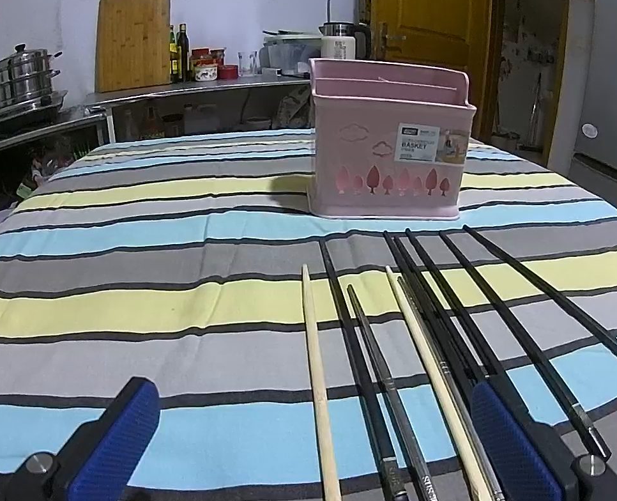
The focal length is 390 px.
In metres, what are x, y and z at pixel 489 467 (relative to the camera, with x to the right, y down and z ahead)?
(0.080, 0.095, 0.141)

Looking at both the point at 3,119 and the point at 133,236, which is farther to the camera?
the point at 3,119

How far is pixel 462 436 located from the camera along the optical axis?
0.513ft

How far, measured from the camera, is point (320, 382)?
18.9 cm

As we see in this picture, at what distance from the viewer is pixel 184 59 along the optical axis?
1501 millimetres

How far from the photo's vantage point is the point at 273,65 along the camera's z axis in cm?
164.4

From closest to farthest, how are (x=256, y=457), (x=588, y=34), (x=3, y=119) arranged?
(x=256, y=457) → (x=3, y=119) → (x=588, y=34)

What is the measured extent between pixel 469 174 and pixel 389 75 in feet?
0.577

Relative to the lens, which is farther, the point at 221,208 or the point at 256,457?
the point at 221,208

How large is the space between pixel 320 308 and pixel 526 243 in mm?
208

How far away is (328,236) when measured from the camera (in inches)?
12.59

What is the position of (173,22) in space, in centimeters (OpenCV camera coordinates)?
(-58.9, -100.3, 143.8)

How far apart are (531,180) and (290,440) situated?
0.471 m

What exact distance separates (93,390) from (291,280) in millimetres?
145

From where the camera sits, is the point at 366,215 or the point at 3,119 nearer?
the point at 366,215

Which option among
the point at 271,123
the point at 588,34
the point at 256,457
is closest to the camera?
the point at 256,457

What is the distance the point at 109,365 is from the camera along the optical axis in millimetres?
192

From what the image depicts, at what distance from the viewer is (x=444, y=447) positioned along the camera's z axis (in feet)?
0.505

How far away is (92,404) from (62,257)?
0.171m

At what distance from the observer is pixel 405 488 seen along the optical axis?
137 mm

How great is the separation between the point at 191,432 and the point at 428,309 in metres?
0.157

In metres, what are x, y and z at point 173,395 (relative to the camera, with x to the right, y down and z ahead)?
(-0.067, 0.071, 0.176)

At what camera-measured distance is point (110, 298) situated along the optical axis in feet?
0.794
